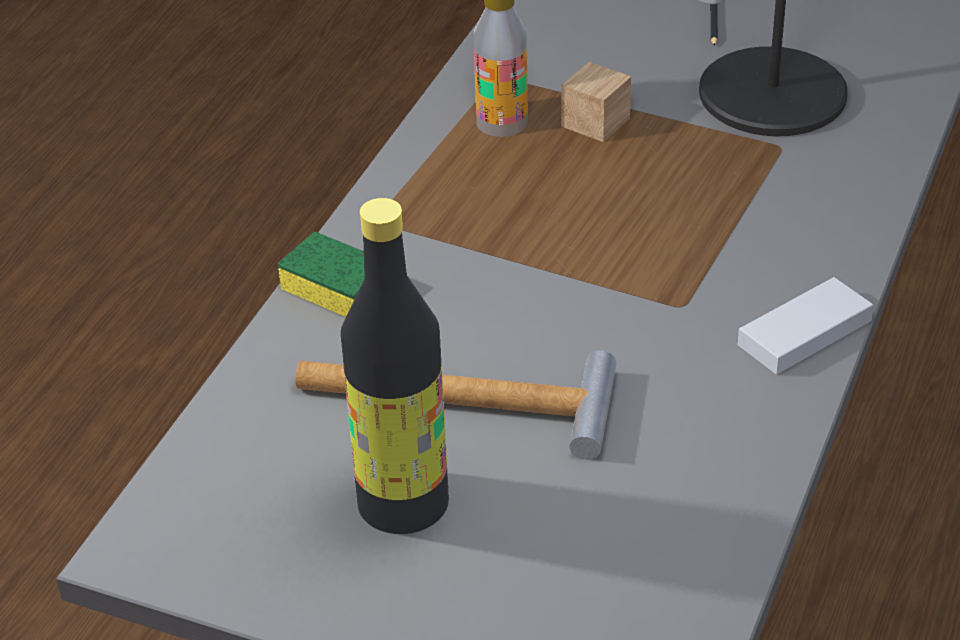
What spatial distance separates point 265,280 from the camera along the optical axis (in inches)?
120.02

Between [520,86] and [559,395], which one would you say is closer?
[559,395]

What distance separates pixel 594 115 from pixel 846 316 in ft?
1.24

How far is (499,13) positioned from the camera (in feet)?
6.17

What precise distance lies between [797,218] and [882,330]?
112.0 centimetres

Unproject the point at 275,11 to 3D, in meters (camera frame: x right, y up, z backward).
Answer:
(-0.396, 0.598, -3.675)

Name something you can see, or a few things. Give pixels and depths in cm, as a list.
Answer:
- block (595, 101): 192.4 cm
- hammer (512, 396): 163.2 cm

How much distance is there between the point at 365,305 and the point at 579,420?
27.1 cm

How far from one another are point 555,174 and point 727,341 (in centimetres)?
29.8

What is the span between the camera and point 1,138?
132.80 inches

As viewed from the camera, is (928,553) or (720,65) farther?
(928,553)

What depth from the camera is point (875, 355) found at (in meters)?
2.87

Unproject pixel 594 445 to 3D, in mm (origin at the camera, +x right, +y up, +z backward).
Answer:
(96, -105, -1588)

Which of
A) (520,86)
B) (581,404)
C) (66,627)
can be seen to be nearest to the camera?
(581,404)

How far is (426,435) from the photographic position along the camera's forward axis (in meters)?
1.48

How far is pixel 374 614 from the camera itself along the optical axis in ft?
4.85

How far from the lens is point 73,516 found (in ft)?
8.73

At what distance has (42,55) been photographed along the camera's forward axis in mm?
3578
